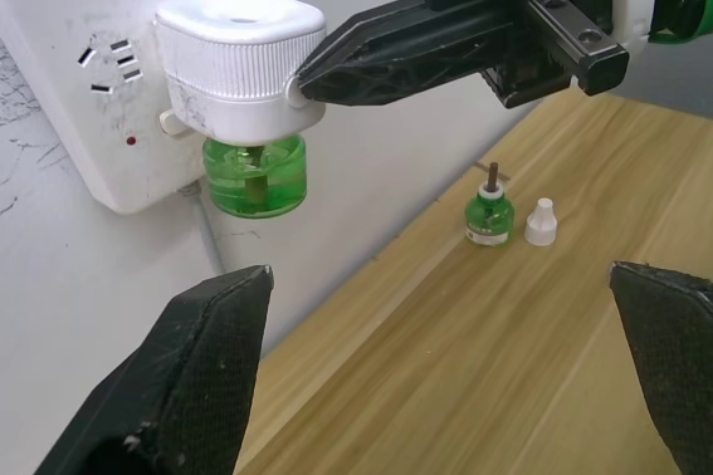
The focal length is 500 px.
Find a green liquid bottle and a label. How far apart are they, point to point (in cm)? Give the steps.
Green liquid bottle: at (255, 181), depth ≈ 20.1 cm
Label: at (482, 239), depth ≈ 43.7 cm
Difference across the image ≈ 13.3 cm
Depth difference = 43.7 - 20.1 = 23.6 cm
Straight-line distance = √(difference across the image² + depth difference²) = √(13.3² + 23.6²) = 27.1 cm
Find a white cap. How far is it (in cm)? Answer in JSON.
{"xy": [541, 229], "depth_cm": 42.8}
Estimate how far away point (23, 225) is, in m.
0.21
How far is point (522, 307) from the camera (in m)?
0.39
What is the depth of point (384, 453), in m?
0.31
